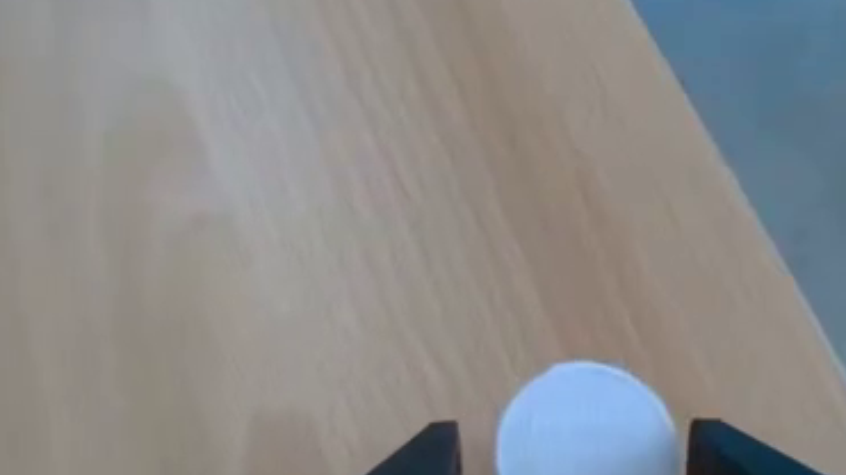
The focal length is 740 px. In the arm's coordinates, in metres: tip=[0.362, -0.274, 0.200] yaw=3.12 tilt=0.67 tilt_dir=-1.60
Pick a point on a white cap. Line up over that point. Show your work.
White cap: pixel (584, 453)
Spot straight below the gripper: (590, 450)
Offset right in the image ≈ -0.001 m
Offset up in the image ≈ -0.002 m
Image right, in the arm's axes = (cos(yaw), sin(yaw)) = (cos(3.12), sin(3.12)) = (-1.000, 0.022)
Image up, in the arm's axes = (-sin(yaw), cos(yaw)) = (-0.022, -1.000)
Move = offset right × image right + offset up × image up = -0.001 × (-1.000, 0.022) + (-0.002) × (-0.022, -1.000) = (0.001, 0.002) m
Target = tip + move = (0.362, -0.274) + (0.001, 0.002) = (0.363, -0.272) m
Length of the move = √(0.001² + 0.002²) = 0.002 m
Already lined up (within 0.02 m)? 0.002 < 0.02, so yes
